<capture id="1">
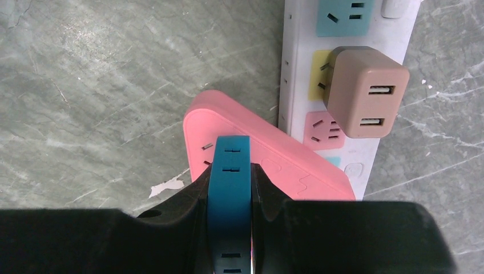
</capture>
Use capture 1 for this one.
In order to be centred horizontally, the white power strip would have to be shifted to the left.
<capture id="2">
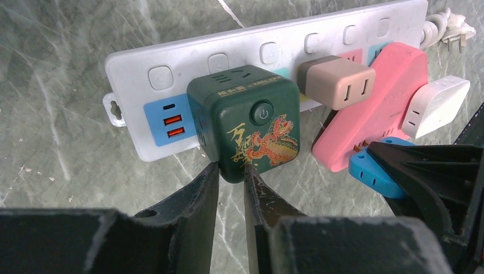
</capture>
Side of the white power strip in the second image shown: left.
